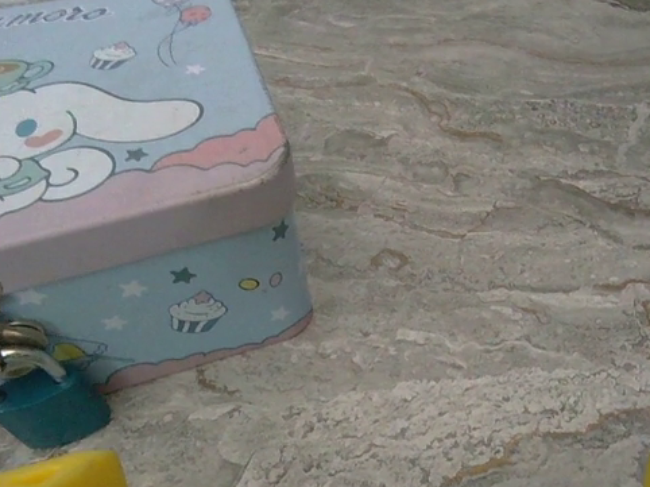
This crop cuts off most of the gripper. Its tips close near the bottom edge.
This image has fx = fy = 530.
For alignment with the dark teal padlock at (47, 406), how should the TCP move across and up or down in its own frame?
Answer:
left: 97 mm and down: 27 mm
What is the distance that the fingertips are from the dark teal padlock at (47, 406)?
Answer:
112 mm
